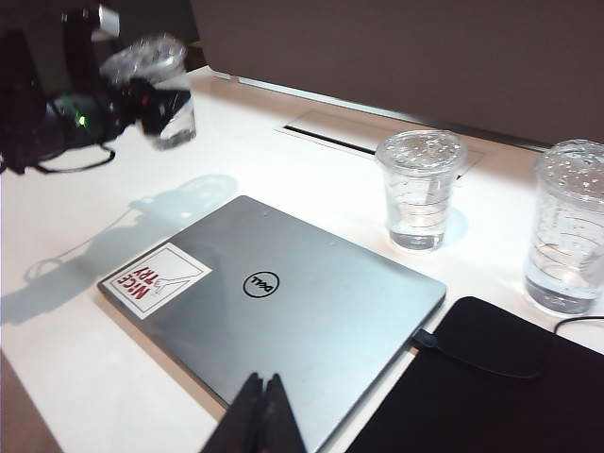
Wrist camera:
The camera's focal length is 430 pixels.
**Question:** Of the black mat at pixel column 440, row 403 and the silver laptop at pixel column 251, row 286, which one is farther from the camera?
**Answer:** silver laptop

